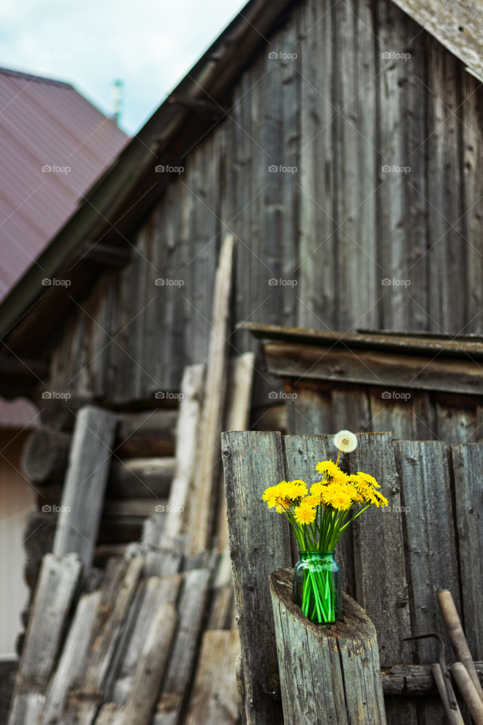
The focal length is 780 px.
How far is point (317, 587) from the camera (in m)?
2.613
